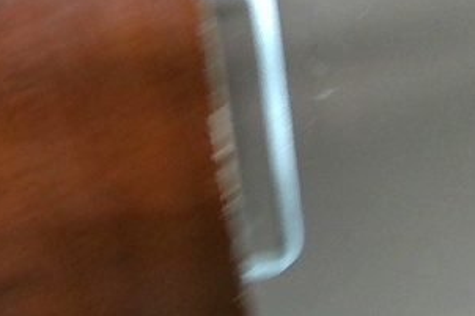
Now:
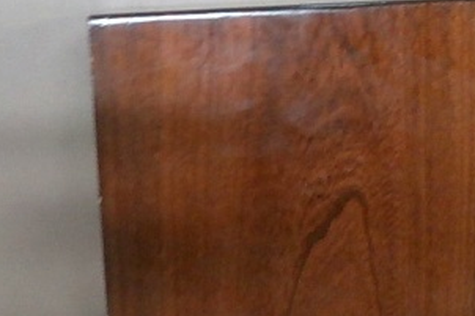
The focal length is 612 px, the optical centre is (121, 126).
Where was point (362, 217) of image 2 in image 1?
[1, 127]
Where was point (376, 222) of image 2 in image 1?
[23, 131]
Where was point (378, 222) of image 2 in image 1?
[25, 131]
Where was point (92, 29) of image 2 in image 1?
out of view
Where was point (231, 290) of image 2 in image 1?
out of view
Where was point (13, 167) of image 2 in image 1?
out of view
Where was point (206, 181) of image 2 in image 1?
out of view
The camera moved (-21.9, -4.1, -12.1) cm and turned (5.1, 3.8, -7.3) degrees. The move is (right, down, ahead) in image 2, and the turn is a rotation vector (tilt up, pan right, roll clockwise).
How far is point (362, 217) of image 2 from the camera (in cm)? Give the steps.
In image 1: (1, 127)
Lens distortion: small
Without the rotation = (1, 127) rotated by (-5.1, -3.8, 7.3) degrees = (-45, 164)
Disparity in x = -45 - 362 = -407 px
Pixels from centre = -45 - 121 = -166 px
Depth = (focal length * move right - pixels from centre * move ahead) / disparity = (612 * (-21.9) - (-166) * (-12.1)) / (-407) = (-13402.8 - 2008.6) / (-407) = -15411.4 / (-407) = 37.9 cm
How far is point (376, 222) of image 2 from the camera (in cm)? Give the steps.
In image 1: (23, 131)
Lens distortion: small
Without the rotation = (23, 131) rotated by (-5.1, -3.8, 7.3) degrees = (-23, 171)
Disparity in x = -23 - 376 = -399 px
Pixels from centre = -23 - 121 = -144 px
Depth = (focal length * move right - pixels from centre * move ahead) / disparity = (612 * (-21.9) - (-144) * (-12.1)) / (-399) = (-13402.8 - 1742.4) / (-399) = -15145.2 / (-399) = 38.0 cm
